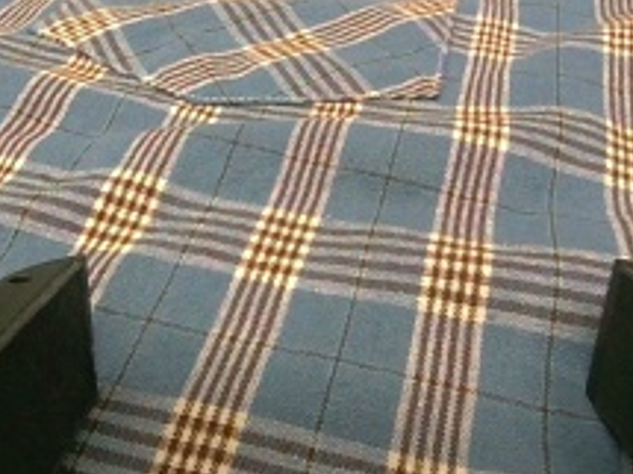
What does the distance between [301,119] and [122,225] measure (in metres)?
0.054

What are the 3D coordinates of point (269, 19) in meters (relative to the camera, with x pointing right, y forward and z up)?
(-0.015, 0.196, 0.066)

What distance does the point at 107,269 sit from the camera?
0.134 meters

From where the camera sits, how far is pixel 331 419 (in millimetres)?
113

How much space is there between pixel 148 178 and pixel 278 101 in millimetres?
44

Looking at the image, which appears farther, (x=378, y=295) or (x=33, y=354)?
(x=378, y=295)

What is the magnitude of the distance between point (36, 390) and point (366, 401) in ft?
0.196

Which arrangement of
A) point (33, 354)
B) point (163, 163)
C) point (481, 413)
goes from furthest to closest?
point (163, 163), point (481, 413), point (33, 354)

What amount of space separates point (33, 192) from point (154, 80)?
48 millimetres

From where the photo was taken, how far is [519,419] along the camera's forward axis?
10.2cm

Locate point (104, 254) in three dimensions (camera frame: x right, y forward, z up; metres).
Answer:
(-0.046, 0.136, -0.004)

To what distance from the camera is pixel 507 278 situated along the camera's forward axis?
13.5cm

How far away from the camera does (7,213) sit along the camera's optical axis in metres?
0.142

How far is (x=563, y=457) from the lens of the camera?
9.3 cm

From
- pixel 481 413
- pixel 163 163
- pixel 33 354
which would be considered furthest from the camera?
pixel 163 163

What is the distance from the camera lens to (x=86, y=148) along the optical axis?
16.0cm

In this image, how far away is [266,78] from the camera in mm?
182

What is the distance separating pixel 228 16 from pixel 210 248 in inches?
3.55

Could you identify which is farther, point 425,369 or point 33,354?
point 425,369

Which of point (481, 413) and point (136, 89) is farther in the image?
point (136, 89)

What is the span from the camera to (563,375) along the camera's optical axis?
103 millimetres

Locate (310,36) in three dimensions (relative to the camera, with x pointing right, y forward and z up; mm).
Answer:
(-2, 194, 60)

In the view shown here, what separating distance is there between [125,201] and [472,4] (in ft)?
0.428
